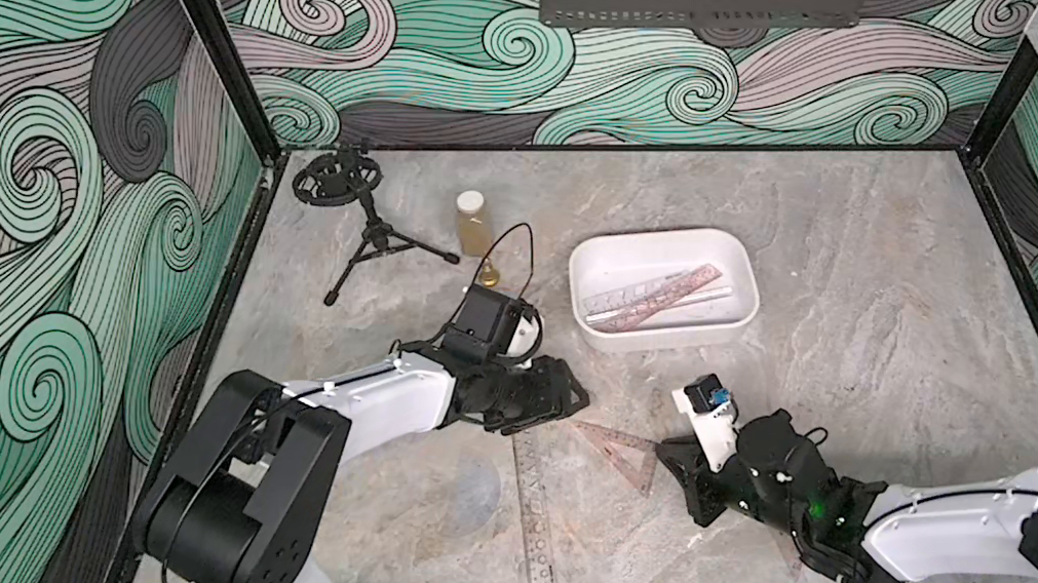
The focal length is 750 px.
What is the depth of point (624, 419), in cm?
93.4
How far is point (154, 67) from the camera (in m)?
0.96
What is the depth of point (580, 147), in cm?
125.8
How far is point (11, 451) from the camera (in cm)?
72.3
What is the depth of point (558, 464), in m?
0.90
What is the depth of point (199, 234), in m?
1.07
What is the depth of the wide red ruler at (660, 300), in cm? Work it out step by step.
Edges: (598, 329), (723, 272)
Physical size ≈ 20.2 cm
Apparent size = √((723 − 598)² + (329 − 272)²) = 137 px
Depth = focal length × physical size ÷ apparent size = 750 × 20.2 ÷ 137 = 110.6 cm
